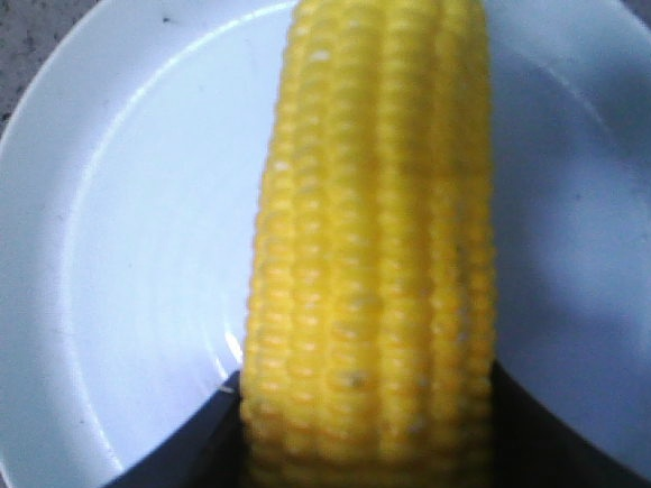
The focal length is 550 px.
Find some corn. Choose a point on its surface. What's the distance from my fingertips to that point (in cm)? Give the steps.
Where the fingertips would meet: pixel (369, 407), depth: about 11.7 cm
Corn: pixel (365, 412), depth: about 8.5 cm
Ahead = object depth - fingertip depth = 8.5 - 11.7 = -3.2 cm
Right of the fingertips: about -0.1 cm
Down from the fingertips: about -0.8 cm
Distance = sqrt(ahead^2 + right^2 + down^2) = sqrt((-3.2)^2 + (-0.1)^2 + (-0.8)^2) = 3.3 cm
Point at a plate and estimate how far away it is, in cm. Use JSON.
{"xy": [133, 146], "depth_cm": 15.5}
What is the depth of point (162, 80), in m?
0.150
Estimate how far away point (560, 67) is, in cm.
12.8
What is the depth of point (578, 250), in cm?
13.1
